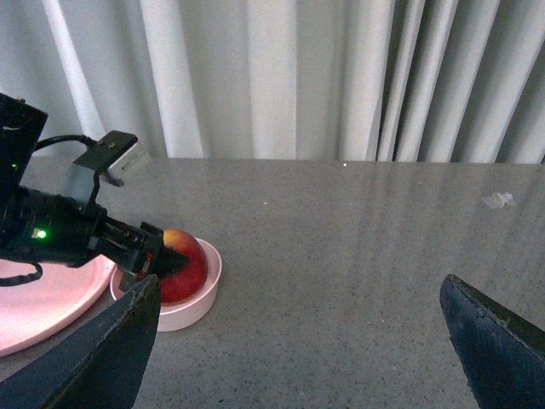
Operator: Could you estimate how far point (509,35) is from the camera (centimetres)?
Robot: 56.4 centimeters.
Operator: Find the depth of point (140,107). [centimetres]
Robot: 70.9 centimeters.
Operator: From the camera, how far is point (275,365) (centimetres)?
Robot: 33.2 centimeters.
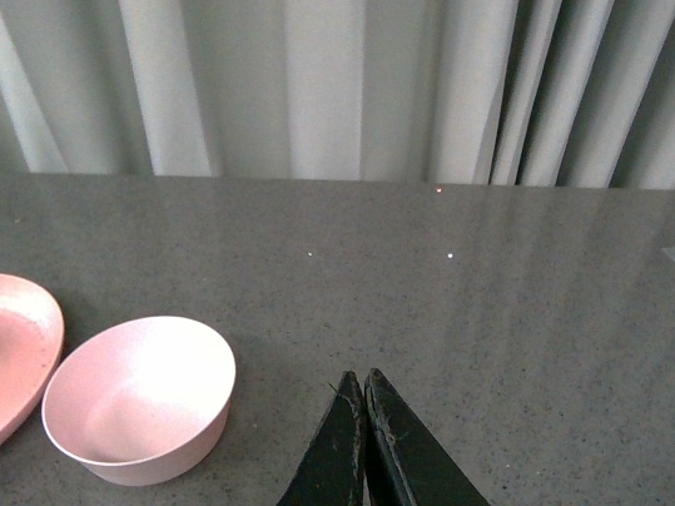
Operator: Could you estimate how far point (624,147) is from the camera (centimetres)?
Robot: 65.0 centimeters.
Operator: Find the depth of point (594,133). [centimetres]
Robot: 61.3 centimeters.
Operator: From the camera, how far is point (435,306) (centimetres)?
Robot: 45.6 centimeters.
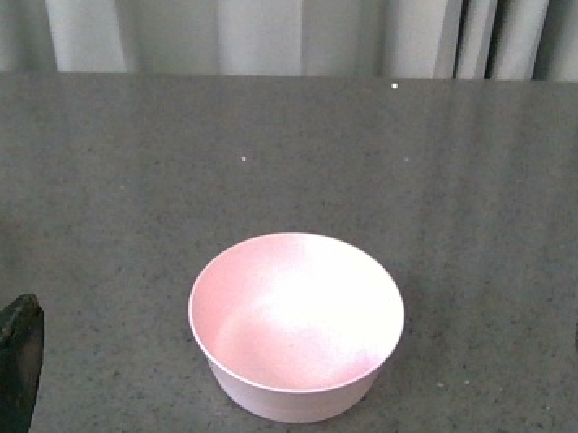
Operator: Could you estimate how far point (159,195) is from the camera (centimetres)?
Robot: 53.4 centimeters.
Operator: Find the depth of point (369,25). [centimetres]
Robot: 69.3 centimeters.
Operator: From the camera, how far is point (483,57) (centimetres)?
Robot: 69.4 centimeters.
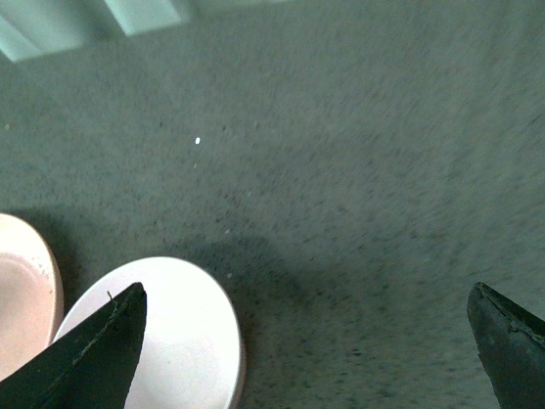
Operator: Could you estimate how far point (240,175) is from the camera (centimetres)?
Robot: 32.6 centimeters.
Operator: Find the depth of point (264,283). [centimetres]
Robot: 27.0 centimeters.
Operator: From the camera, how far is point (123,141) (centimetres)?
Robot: 38.5 centimeters.
